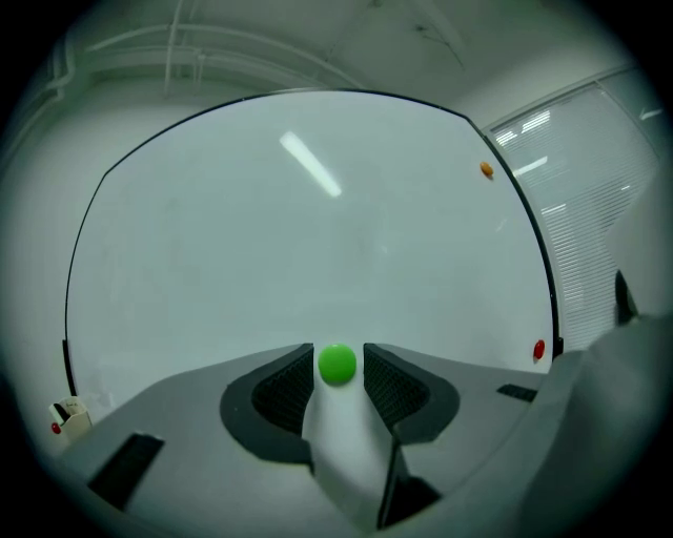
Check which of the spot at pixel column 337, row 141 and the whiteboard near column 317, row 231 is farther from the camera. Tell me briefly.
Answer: I think the spot at pixel column 337, row 141.
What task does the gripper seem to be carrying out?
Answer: It seems to be placing a round magnet on a whiteboard or taking it off.
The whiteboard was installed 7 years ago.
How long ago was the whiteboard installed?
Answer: 7 years ago
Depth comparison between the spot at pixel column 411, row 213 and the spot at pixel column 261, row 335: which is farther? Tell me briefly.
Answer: It's the spot at pixel column 411, row 213.
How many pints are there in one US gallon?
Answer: 8 pints
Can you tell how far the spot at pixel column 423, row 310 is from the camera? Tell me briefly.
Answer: It's roughly 5.2 inches from the lens.
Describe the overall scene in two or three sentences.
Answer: A wide fisheye view shows a gripper in front of a large whiteboard with a dark frame, with a round green object between its jaws. A few small coloured items sit near the edges of the board, and a light is reflected on its surface. Pipes run along the ceiling, and a window with blinds is on the right.
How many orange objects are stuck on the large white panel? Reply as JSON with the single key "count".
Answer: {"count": 1}
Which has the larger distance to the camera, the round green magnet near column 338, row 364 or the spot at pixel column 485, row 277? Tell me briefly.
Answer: The farther one is the spot at pixel column 485, row 277.
